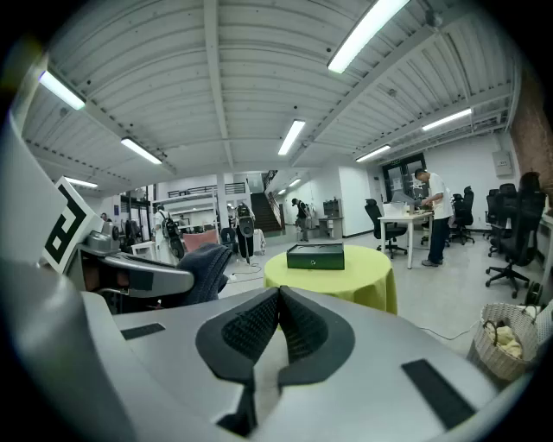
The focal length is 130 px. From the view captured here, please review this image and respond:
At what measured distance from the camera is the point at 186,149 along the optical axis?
2.667 meters

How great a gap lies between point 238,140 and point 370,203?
10.474 ft

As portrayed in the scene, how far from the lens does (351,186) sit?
13.579 ft

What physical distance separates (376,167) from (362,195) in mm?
1784

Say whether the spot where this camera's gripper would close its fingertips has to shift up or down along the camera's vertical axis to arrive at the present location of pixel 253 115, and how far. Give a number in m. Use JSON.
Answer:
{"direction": "up", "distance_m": 2.139}

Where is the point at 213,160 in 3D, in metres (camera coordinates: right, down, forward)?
(-2.040, -1.985, 3.581)

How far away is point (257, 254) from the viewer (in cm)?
345.9

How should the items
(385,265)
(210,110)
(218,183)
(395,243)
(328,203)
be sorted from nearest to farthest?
(385,265) < (210,110) < (395,243) < (218,183) < (328,203)

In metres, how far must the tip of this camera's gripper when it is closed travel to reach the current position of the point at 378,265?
0.549

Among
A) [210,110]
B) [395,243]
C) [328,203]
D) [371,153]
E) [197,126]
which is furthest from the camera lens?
[328,203]

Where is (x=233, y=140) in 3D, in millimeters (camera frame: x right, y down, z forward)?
(-1026, -1875, 2550)

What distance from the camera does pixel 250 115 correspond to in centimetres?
204.3

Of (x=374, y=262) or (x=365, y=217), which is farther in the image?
(x=365, y=217)

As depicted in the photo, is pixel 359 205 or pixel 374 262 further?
pixel 359 205

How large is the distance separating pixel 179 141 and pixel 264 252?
354.0 centimetres

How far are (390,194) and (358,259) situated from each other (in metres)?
6.174

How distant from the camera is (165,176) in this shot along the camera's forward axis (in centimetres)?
340.2

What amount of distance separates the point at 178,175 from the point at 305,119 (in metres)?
4.175

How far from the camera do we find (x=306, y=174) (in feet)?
17.943

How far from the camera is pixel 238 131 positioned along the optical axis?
247.5 cm

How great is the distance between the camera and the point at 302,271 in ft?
1.733

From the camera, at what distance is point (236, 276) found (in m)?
2.203

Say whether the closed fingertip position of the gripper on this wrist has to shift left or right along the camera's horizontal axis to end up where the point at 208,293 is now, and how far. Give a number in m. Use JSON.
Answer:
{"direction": "left", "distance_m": 0.086}

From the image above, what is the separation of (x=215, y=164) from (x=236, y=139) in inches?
68.69

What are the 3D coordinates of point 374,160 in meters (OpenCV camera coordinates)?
(3.872, -2.612, 4.348)

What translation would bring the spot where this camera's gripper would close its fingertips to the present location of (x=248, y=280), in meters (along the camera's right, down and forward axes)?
(-0.509, 0.877, 1.933)

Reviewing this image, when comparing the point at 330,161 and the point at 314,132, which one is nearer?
the point at 314,132
